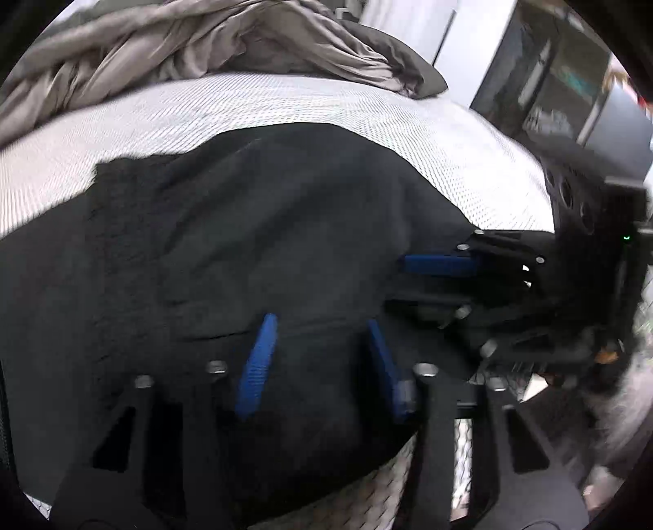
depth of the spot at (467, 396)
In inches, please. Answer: It's about 2.6 in away.
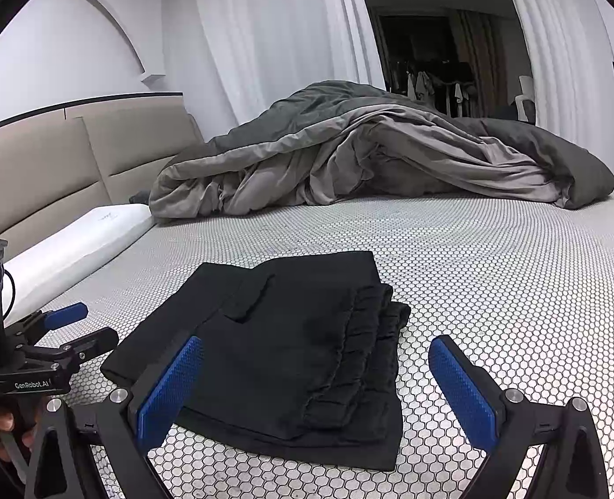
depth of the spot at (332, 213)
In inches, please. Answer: It's about 26.6 in away.
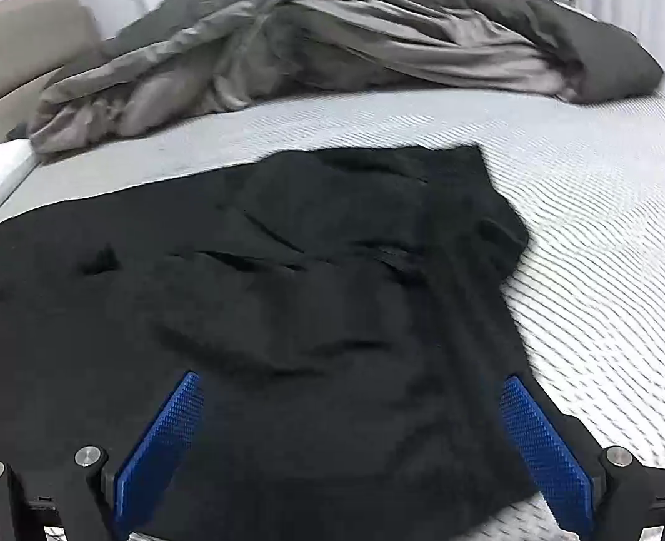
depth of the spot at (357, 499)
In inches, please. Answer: It's about 5.9 in away.
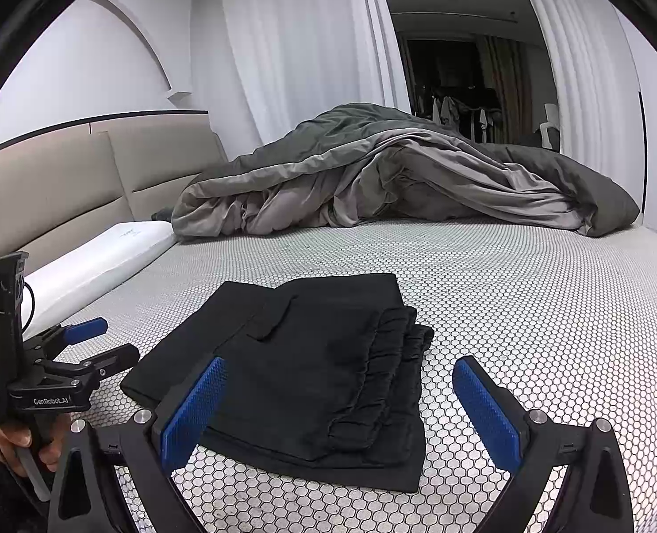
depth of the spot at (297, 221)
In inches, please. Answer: It's about 30.8 in away.
